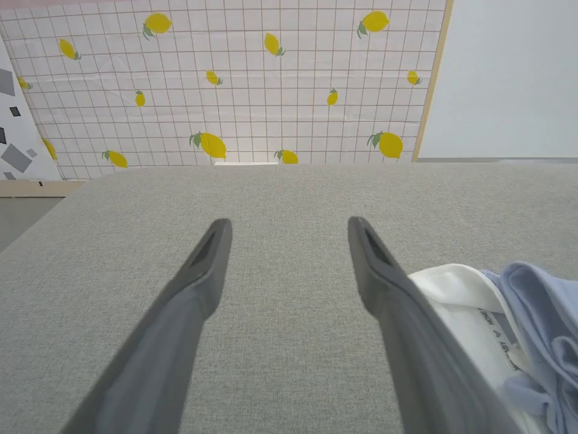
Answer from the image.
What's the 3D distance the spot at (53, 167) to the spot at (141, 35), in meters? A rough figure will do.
about 0.59m
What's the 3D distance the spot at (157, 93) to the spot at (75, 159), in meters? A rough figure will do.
about 0.41m
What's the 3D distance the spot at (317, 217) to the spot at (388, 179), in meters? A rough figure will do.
about 0.15m
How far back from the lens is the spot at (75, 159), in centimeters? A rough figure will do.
about 99cm
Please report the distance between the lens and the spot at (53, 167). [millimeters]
about 1003mm
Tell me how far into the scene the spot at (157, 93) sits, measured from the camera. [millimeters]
about 865mm
